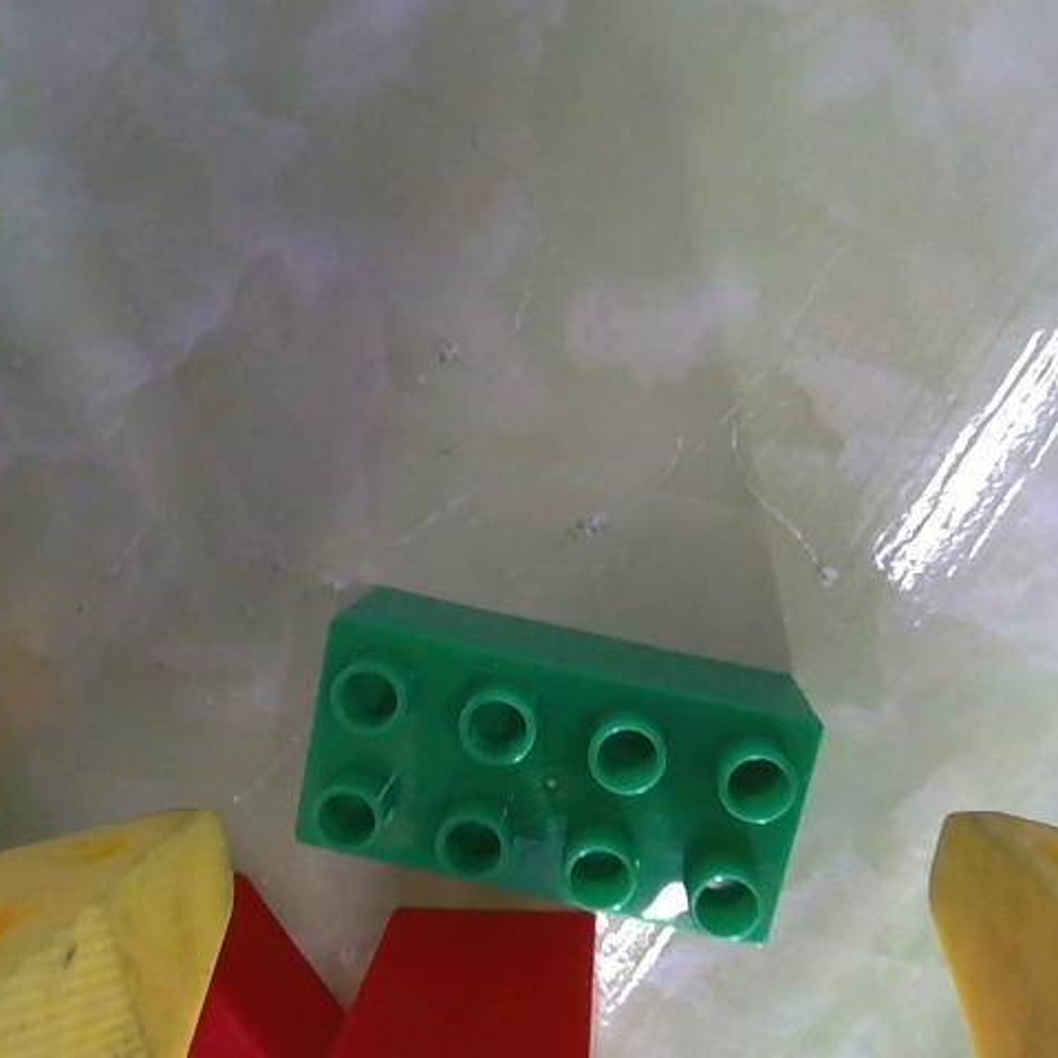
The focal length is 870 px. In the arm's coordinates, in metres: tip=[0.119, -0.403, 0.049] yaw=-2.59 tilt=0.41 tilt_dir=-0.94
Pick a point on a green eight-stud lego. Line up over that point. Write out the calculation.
Green eight-stud lego: pixel (558, 761)
Going straight down, the gripper lands at: (583, 746)
Gap right in the picture ≈ -0.004 m
Gap up in the picture ≈ -0.002 m
Picture right, in the arm's axes = (cos(yaw), sin(yaw)) = (cos(-2.59), sin(-2.59)) = (-0.852, -0.524)
Picture up, in the arm's axes = (-sin(yaw), cos(yaw)) = (0.524, -0.852)
Move = gap right × picture right + gap up × picture up = -0.004 × (-0.852, -0.524) + (-0.002) × (0.524, -0.852) = (0.002, 0.004) m
Goal = tip + move = (0.119, -0.403) + (0.002, 0.004) = (0.121, -0.399) m
Distance to move = √(0.002² + 0.004²) = 0.004 m
Lined up already (within 0.02 m)? 0.004 < 0.02, so yes
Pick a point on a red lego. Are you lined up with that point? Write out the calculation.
Red lego: pixel (481, 981)
Going straight down, the gripper lands at: (583, 746)
Gap right in the picture ≈ -0.014 m
Gap up in the picture ≈ -0.035 m
Picture right, in the arm's axes = (cos(yaw), sin(yaw)) = (cos(-2.59), sin(-2.59)) = (-0.852, -0.524)
Picture up, in the arm's axes = (-sin(yaw), cos(yaw)) = (0.524, -0.852)
Move = gap right × picture right + gap up × picture up = -0.014 × (-0.852, -0.524) + (-0.035) × (0.524, -0.852) = (-0.006, 0.037) m
Goal = tip + move = (0.119, -0.403) + (-0.006, 0.037) = (0.113, -0.366) m
Distance to move = √((-0.006)² + 0.037²) = 0.037 m
Lined up (within 0.02 m)? 0.037 ≥ 0.02, so no
